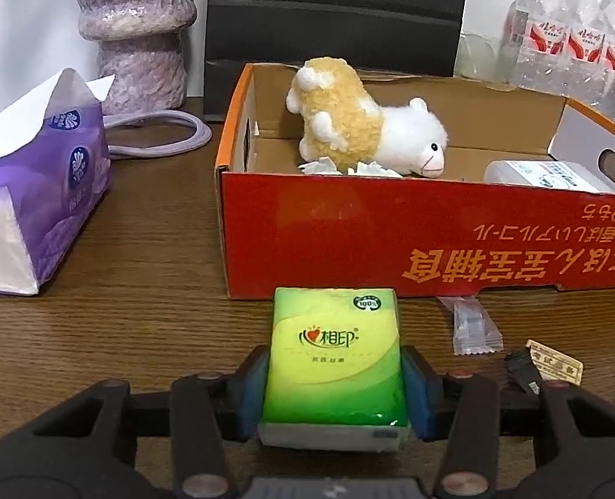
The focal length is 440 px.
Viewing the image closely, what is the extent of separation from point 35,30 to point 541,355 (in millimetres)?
674

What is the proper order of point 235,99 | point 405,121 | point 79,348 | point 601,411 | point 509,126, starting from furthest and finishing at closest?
point 509,126, point 405,121, point 235,99, point 79,348, point 601,411

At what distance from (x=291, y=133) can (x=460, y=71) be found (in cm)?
24.2

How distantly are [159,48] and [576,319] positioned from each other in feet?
1.49

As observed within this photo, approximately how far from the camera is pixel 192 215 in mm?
291

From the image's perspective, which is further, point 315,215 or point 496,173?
point 496,173

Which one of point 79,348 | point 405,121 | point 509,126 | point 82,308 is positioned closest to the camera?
point 79,348

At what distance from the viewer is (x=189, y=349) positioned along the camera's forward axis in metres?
0.20

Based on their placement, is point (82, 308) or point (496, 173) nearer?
point (82, 308)

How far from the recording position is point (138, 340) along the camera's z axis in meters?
0.20

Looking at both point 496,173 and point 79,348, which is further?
point 496,173

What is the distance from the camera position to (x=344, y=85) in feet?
1.05

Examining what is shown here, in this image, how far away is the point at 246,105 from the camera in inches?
11.92

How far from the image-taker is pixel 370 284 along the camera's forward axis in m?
0.22

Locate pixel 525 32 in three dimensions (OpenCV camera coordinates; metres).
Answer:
(0.266, -0.270, 0.454)

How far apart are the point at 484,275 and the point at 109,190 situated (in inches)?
10.64

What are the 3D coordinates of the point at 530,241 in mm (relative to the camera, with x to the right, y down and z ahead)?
(115, -4, 210)

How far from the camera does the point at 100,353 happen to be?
0.620ft

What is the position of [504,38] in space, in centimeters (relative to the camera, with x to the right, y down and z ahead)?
(25.7, -28.2, 49.9)

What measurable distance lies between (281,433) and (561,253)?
0.18 meters

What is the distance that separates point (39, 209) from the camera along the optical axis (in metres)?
0.20

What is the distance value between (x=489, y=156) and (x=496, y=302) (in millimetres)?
226

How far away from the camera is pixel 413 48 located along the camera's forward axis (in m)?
0.41
